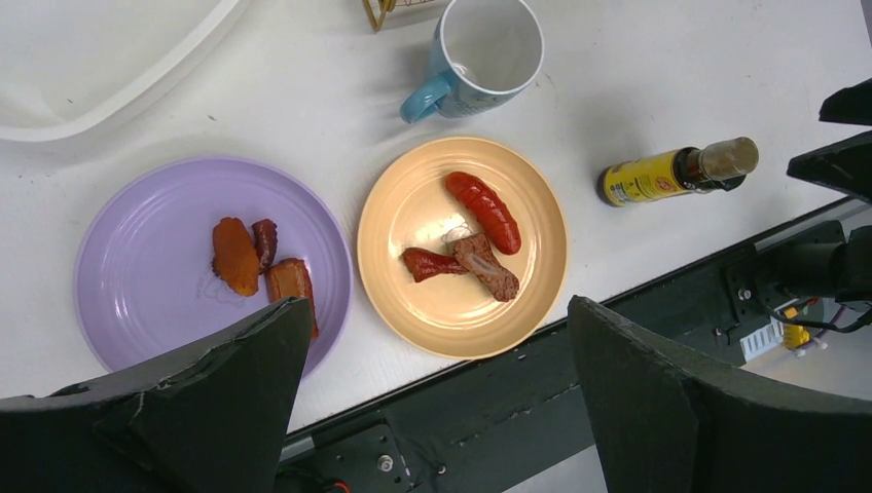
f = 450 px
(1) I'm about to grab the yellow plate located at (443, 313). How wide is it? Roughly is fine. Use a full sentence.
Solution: The real width of the yellow plate located at (443, 313) is roughly 197 mm.
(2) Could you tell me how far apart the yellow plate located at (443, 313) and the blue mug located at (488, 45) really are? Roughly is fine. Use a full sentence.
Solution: A straight line from the yellow plate located at (443, 313) to the blue mug located at (488, 45) would be 238 mm long.
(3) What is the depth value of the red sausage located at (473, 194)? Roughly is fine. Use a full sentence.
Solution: The red sausage located at (473, 194) sits 400 mm from the camera.
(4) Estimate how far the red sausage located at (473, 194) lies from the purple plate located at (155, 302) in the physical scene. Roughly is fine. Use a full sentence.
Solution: The distance separating the purple plate located at (155, 302) and the red sausage located at (473, 194) is roughly 274 mm.
